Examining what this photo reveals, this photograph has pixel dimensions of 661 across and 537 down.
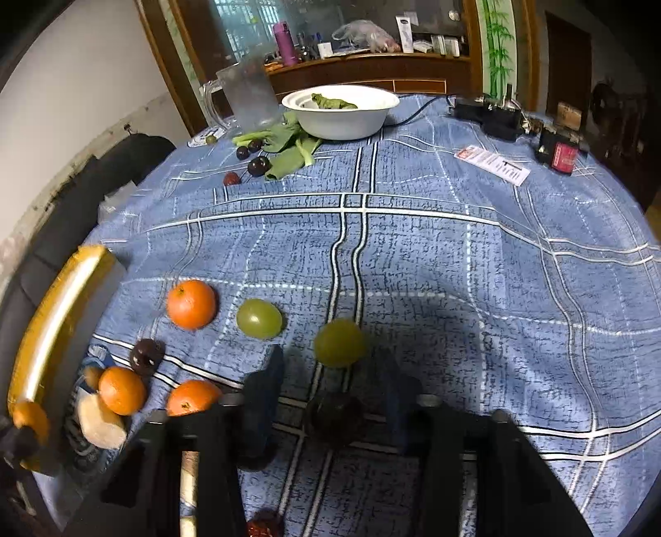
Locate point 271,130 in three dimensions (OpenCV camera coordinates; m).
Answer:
(-0.087, -0.240, 0.337)

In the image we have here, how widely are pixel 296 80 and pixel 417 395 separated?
1.145m

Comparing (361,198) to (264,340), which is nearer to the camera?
(264,340)

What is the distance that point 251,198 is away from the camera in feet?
0.665

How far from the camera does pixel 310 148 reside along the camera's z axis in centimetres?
28.7

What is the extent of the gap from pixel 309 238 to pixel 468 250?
0.377 feet

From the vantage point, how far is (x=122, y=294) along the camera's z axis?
20.9 cm

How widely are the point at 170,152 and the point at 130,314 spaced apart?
4.362 ft

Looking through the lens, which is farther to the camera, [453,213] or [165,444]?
[453,213]

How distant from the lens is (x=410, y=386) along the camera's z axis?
8.6cm

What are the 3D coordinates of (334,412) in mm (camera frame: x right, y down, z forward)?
(3, 55, 100)

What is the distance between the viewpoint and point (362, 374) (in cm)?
12.5

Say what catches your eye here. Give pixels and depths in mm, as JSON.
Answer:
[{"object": "dark smooth plum", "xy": [335, 418], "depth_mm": 98}]

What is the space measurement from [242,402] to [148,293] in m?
0.187

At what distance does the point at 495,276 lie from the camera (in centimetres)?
13.4

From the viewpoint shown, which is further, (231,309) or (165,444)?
(231,309)

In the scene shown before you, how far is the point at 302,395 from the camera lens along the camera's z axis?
0.406 ft

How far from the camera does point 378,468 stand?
0.093 meters
